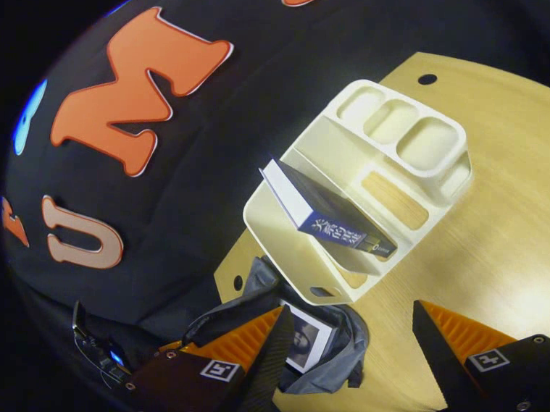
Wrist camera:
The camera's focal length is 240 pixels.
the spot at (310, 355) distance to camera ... 0.367m
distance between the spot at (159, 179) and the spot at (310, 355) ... 0.544m
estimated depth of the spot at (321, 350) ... 0.356m
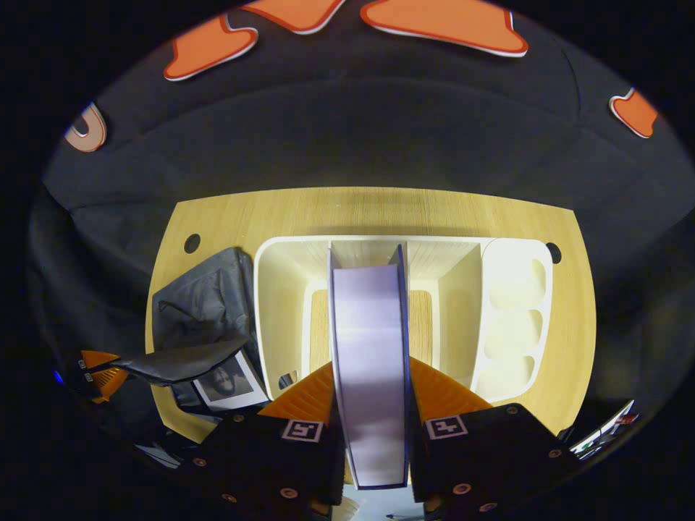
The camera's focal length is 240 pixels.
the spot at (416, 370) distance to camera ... 0.118m
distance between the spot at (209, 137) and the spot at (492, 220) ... 0.570m
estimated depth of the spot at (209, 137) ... 0.272m
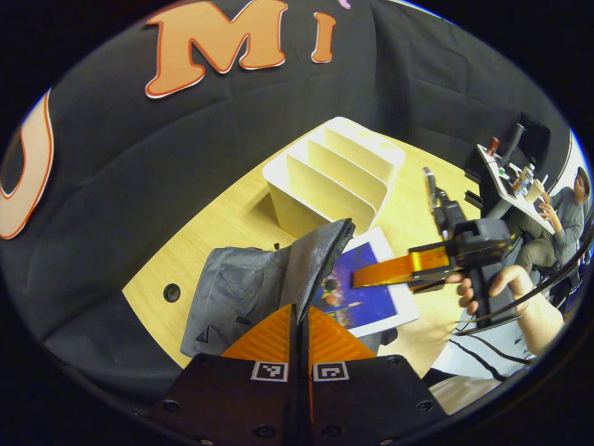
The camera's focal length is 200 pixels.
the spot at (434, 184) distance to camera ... 0.226m
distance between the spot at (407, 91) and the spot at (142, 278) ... 1.456m
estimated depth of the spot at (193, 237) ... 0.526m
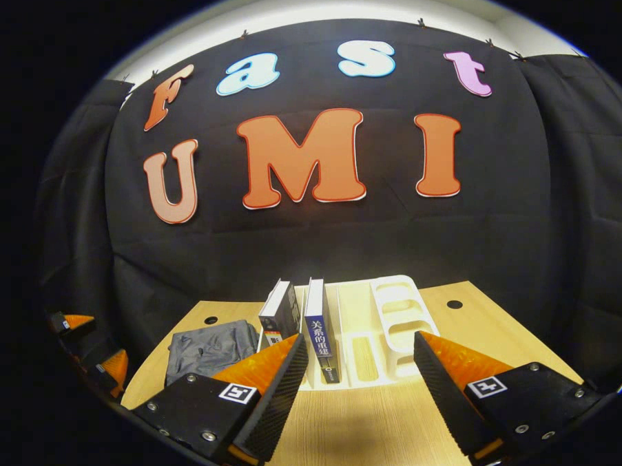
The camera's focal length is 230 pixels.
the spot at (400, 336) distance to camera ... 0.340m
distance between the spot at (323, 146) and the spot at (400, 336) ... 0.538m
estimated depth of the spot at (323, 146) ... 0.545m
